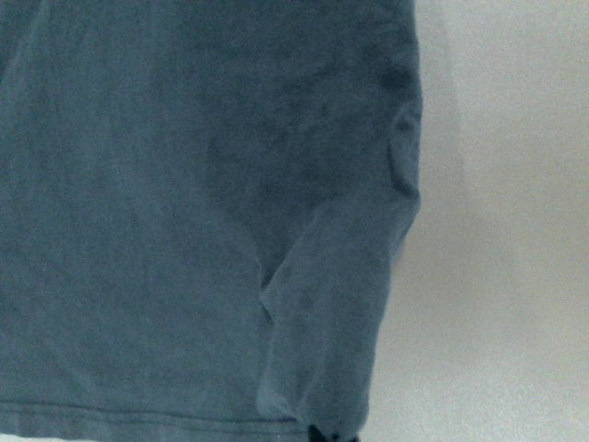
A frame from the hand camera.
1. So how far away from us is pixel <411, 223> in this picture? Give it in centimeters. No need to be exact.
About 20 cm
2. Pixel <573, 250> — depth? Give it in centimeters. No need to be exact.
About 19 cm
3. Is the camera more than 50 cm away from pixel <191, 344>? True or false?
False
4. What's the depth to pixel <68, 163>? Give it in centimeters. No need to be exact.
About 23 cm
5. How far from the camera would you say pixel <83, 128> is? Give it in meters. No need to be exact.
About 0.23 m
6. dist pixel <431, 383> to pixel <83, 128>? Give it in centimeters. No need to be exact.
About 22 cm
